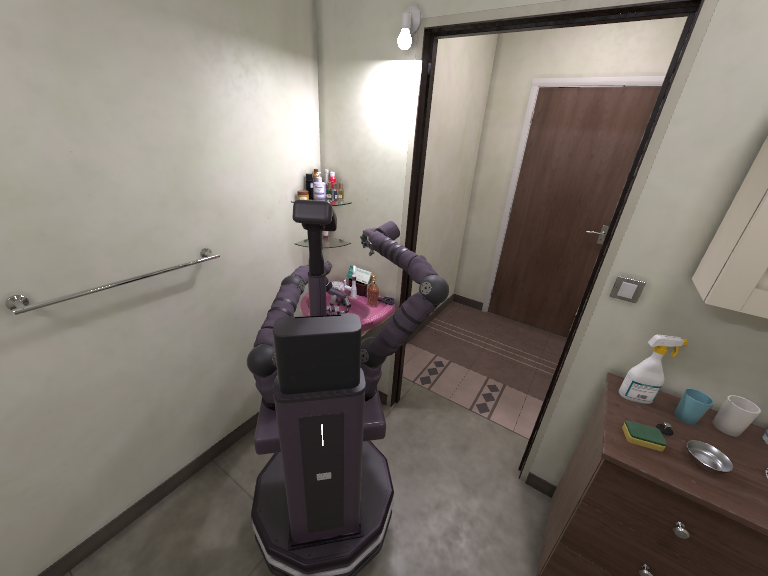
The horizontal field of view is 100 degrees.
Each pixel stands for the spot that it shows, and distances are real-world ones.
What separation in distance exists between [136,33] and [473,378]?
8.315 ft

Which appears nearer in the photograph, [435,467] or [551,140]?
[435,467]

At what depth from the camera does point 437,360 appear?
2620mm

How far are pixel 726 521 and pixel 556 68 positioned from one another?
2758 mm

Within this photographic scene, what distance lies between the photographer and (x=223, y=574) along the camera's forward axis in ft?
4.304

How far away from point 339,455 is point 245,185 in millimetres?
1186

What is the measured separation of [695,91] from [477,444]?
1.843 m

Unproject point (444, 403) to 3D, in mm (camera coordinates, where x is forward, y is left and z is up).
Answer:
(2209, -416, -795)

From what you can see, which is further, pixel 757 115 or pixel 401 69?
pixel 401 69

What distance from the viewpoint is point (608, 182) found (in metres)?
2.446

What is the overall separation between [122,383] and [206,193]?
2.694ft

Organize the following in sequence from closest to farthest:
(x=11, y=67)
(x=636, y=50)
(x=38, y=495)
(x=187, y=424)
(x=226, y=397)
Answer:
(x=11, y=67) < (x=38, y=495) < (x=187, y=424) < (x=226, y=397) < (x=636, y=50)

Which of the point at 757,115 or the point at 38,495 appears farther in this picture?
the point at 38,495

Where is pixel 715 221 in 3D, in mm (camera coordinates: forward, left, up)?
(986, -1018, 204)

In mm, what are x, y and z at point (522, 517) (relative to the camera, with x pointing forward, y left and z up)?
(1574, -679, -1126)

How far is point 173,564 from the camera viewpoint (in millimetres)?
1332

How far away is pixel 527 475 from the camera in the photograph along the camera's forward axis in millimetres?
1712

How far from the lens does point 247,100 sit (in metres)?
1.344

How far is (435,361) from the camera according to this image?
102.63 inches

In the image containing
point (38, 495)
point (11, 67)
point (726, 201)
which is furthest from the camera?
point (38, 495)

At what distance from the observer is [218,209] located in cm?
137.7

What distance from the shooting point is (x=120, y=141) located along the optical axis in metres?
1.042

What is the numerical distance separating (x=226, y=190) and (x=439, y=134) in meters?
1.479
